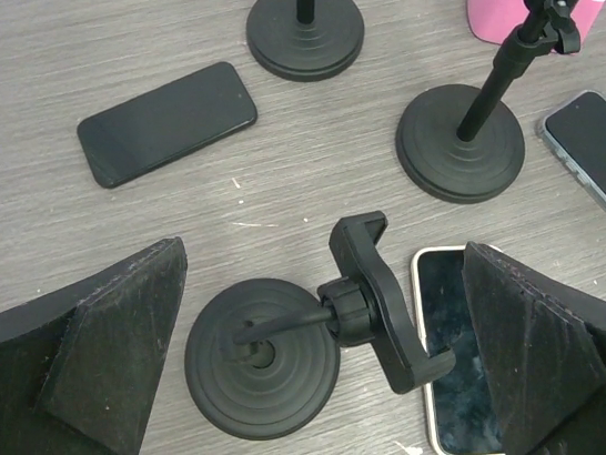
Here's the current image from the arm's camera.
[request] gripper has to go left to reach the dark phone @ (463, 411)? True or false?
[reply] false
[request] gripper has to go left to reach the phone stand @ (270, 333)? True or false?
[reply] true
[request] Along the approach vector, what's the offset from the TCP to the dark phone @ (463, 411)?
[reply] 0.016 meters
